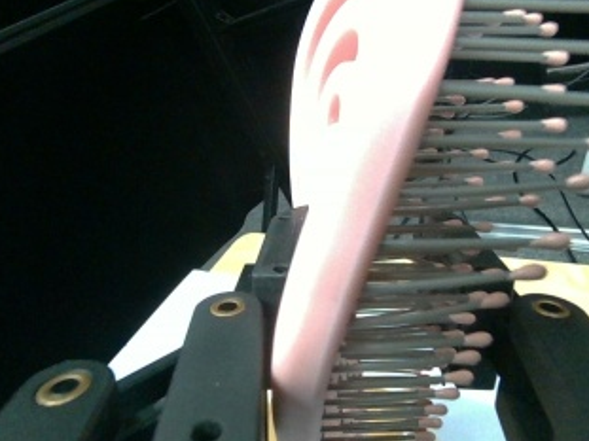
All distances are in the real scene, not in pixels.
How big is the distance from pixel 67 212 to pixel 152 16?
569 mm

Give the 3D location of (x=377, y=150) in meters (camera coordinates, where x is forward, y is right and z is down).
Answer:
(0.051, 0.011, -0.009)

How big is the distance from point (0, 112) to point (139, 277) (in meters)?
0.518

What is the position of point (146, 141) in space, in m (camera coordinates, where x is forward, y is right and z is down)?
(1.171, -0.407, -0.221)

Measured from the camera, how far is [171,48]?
1189 mm

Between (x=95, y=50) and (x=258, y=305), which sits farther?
(x=95, y=50)

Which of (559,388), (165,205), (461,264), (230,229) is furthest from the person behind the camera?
(230,229)

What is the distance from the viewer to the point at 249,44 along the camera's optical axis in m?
1.281

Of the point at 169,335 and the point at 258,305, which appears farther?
the point at 169,335

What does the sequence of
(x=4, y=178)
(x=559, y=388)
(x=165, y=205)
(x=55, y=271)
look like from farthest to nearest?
(x=165, y=205)
(x=55, y=271)
(x=4, y=178)
(x=559, y=388)

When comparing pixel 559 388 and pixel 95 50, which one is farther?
pixel 95 50

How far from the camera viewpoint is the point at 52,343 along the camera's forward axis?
104.5 cm

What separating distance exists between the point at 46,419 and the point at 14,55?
111.5 centimetres

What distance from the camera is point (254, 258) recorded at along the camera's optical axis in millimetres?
561

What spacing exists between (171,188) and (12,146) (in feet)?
1.322

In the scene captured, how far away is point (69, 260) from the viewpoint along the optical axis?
1053 mm

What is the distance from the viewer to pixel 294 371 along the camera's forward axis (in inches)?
2.42

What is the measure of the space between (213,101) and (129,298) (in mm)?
641

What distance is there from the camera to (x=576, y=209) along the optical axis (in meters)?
1.146

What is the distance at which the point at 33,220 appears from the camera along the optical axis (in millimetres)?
988

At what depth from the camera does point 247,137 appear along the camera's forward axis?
56.43 inches

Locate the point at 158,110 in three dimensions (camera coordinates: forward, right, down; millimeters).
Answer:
(1185, -381, -309)

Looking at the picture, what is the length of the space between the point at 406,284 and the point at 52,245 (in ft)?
3.693
